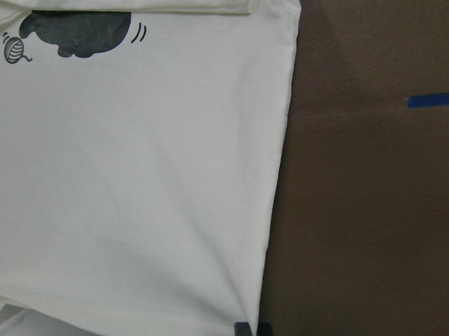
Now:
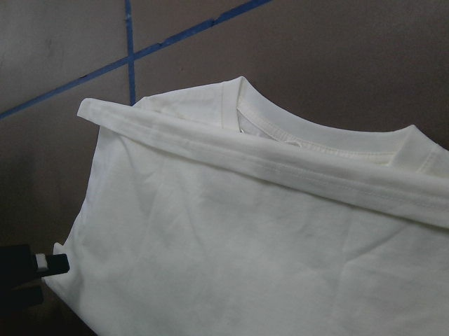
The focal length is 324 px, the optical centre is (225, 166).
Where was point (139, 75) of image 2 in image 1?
out of view
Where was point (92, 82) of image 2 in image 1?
out of view
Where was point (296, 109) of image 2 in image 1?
out of view
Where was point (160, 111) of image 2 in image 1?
out of view
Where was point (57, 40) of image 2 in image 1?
out of view
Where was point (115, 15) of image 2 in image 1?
out of view
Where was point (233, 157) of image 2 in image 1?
out of view
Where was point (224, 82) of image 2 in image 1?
out of view
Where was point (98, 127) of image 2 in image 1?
out of view
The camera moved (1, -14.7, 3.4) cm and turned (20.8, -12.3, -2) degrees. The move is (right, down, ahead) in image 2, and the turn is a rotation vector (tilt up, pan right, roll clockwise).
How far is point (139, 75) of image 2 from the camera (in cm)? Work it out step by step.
In image 1: out of view, so can't triangulate
Estimated depth ≈ 40.8 cm
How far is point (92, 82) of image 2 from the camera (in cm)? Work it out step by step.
In image 1: out of view, so can't triangulate
Estimated depth ≈ 45.2 cm
